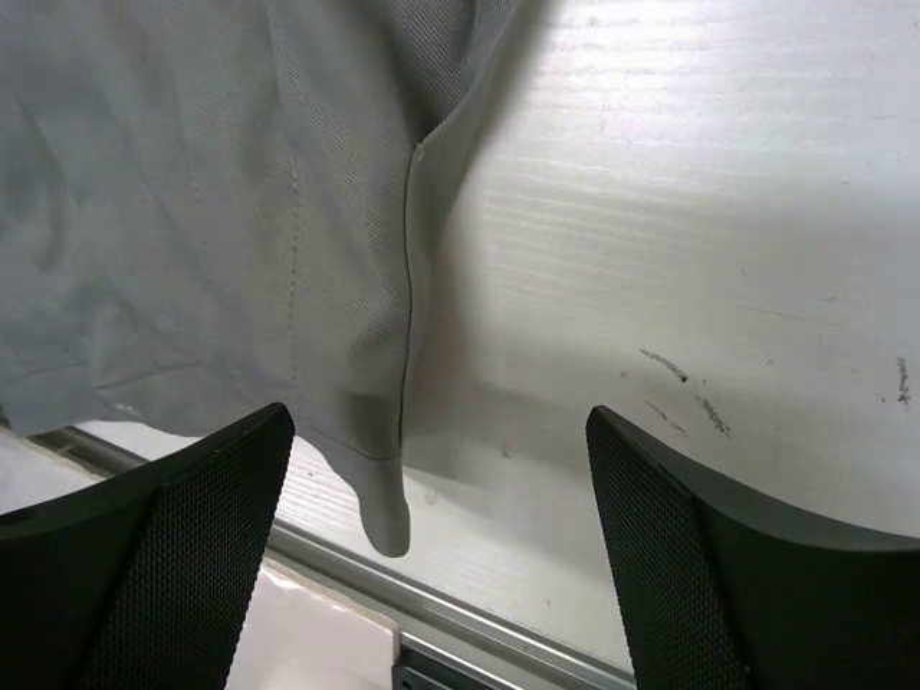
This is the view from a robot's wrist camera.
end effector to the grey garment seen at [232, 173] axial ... 0.085 metres
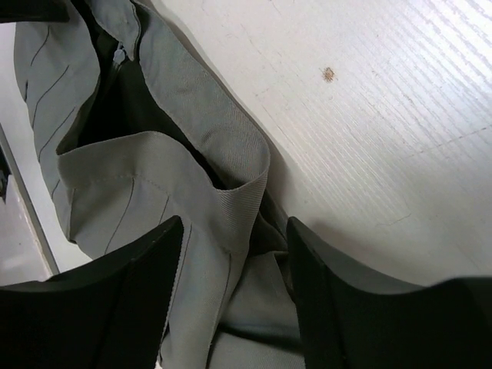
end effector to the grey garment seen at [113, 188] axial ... 0.064 metres
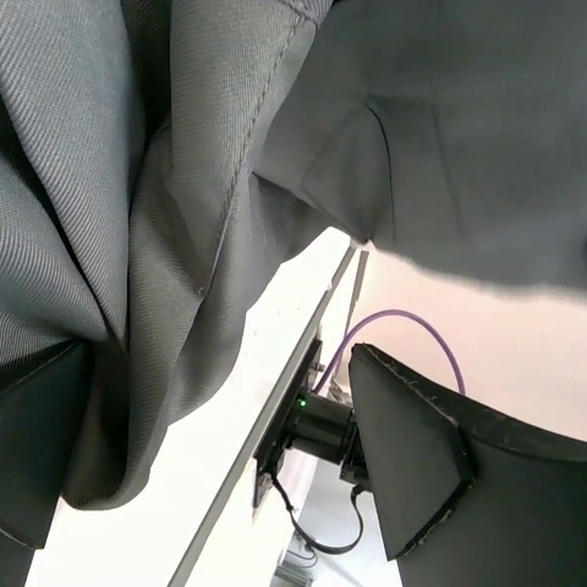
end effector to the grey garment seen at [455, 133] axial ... 0.049 metres
